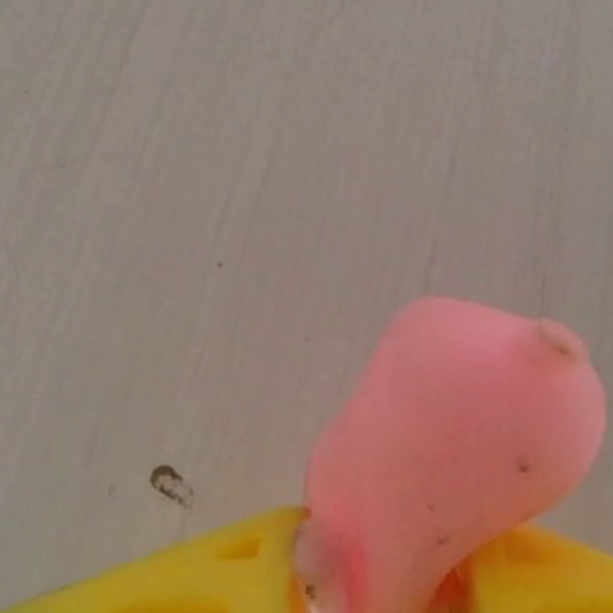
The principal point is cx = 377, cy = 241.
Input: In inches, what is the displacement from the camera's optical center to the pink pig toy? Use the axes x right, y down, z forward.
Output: (0.3, 0.8, 3.3)
